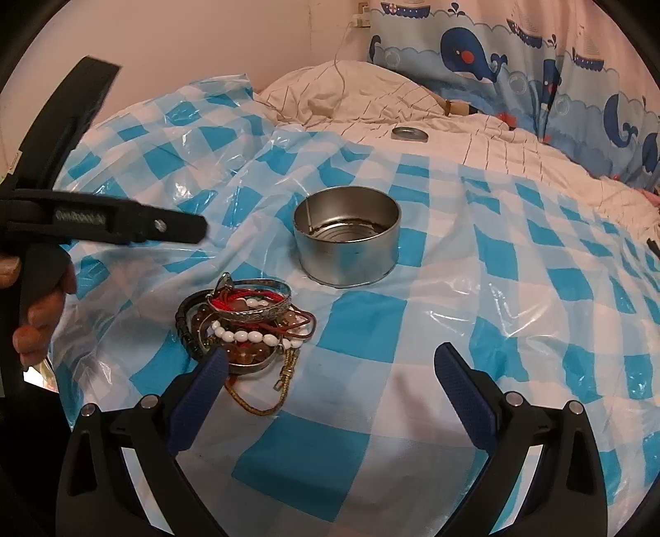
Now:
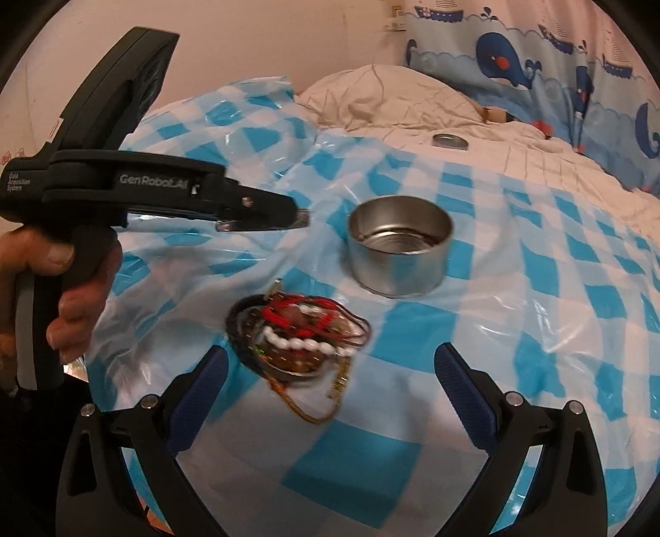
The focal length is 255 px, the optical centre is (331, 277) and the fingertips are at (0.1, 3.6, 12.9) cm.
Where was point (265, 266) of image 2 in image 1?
[214, 262]
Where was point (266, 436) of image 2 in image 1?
[215, 429]
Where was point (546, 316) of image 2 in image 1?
[504, 300]
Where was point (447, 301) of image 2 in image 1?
[397, 288]
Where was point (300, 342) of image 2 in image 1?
[245, 334]
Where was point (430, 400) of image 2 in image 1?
[379, 388]
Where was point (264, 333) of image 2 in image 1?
[212, 328]
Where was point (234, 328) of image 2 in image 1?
[183, 324]
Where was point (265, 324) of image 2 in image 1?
[213, 319]
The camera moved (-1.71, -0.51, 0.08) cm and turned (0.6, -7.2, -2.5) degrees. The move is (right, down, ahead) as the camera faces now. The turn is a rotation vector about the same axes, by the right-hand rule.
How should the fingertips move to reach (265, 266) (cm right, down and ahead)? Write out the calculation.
Match in image 1: (214, 262)
Lens distortion: too large to triangulate
Estimated depth ≈ 22.0 cm
Right of the camera ≈ -5.9 cm
Down from the camera ≈ -1.0 cm
From the fingertips = (right, down, depth) - fingertips = (-5.9, -1.0, 22.0) - (0.1, 3.6, 12.9) = (-6.0, -4.6, 9.1) cm
Between the fingers? no
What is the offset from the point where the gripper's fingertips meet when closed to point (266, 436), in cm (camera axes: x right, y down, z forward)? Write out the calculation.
Match in image 1: (215, 429)
Lens distortion: too large to triangulate
Estimated depth ≈ 11.8 cm
Right of the camera ≈ -3.6 cm
Down from the camera ≈ 8.8 cm
From the fingertips = (right, down, depth) - fingertips = (-3.6, 8.8, 11.8) - (0.1, 3.6, 12.9) = (-3.7, 5.2, -1.1) cm
Between the fingers? no
